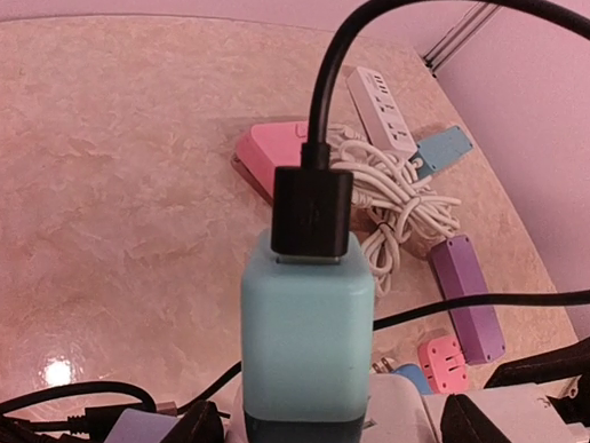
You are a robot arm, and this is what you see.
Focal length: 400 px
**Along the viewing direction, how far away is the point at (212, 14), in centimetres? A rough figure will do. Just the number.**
51

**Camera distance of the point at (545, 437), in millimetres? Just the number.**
84

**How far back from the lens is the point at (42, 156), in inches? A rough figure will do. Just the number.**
12

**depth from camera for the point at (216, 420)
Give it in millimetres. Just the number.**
93

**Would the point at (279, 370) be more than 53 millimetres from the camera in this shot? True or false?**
true

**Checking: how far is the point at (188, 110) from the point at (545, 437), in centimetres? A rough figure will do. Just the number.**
42

